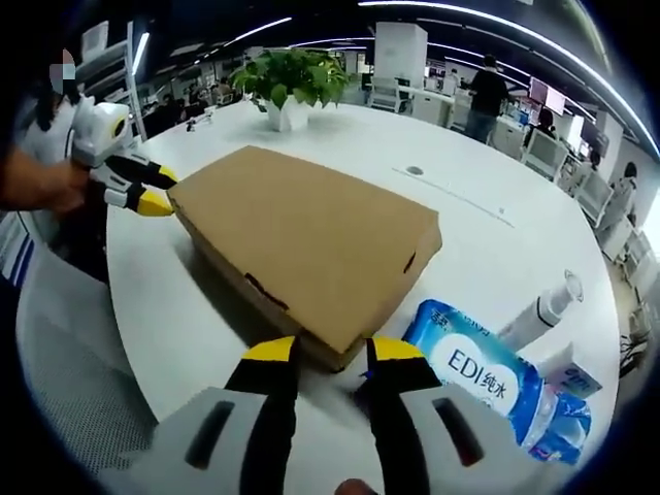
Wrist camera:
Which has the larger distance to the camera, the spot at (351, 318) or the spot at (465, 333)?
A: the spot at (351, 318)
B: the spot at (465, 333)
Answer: B
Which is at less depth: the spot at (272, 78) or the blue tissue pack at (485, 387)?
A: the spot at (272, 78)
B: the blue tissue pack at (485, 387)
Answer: B
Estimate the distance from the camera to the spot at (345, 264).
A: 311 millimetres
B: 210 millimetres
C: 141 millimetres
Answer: C
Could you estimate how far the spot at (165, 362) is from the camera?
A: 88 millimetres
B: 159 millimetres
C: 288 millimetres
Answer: B
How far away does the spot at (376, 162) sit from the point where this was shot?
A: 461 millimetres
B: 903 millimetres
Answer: A
